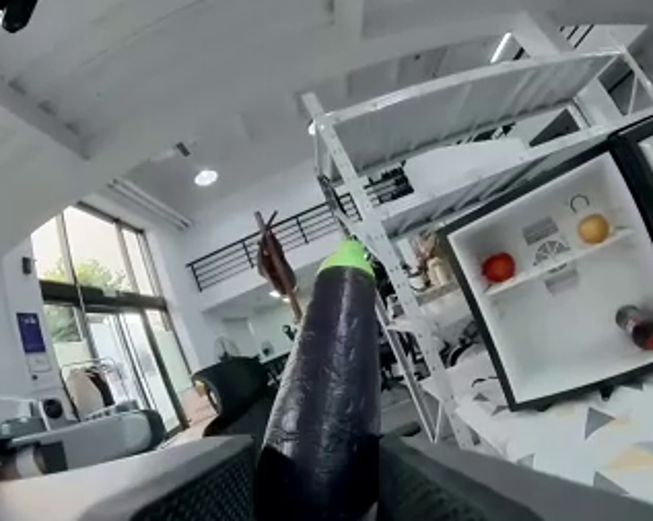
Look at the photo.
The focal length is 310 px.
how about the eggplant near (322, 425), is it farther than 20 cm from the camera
No
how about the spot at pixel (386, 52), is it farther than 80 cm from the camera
Yes
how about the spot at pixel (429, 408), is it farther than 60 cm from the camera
Yes
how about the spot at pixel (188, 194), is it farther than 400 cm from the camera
Yes
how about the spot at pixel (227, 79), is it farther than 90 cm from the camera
Yes
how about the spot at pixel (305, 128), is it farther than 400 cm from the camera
Yes
